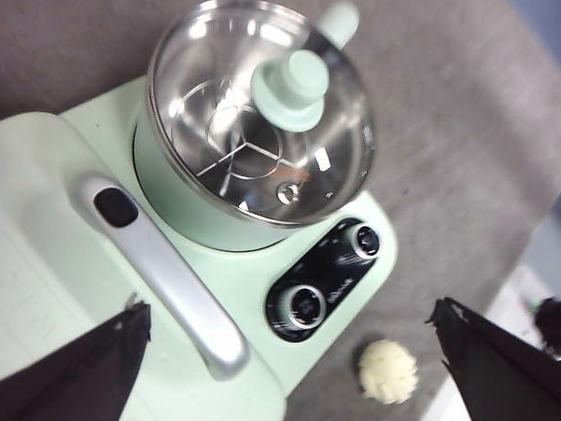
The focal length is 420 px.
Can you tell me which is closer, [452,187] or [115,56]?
[115,56]

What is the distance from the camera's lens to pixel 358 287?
367mm

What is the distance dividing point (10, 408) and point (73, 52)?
14.78 inches

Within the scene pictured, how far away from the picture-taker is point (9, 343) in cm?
23.0

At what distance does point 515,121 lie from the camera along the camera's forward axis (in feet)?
2.09

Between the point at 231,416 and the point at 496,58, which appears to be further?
the point at 496,58

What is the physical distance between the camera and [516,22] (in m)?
0.73

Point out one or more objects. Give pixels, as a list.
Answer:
- small steamer [260, 127]

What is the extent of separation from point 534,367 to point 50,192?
26.0 cm

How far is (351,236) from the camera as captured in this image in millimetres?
359

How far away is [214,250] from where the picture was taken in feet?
1.06

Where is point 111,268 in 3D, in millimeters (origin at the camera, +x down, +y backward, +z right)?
(35, -258, -101)

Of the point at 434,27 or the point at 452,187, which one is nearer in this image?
the point at 452,187

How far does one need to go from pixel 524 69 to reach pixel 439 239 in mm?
394

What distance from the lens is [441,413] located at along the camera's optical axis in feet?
1.42

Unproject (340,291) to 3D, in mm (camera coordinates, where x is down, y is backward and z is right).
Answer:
(69, -357, 51)

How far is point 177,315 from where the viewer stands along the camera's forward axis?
0.769ft
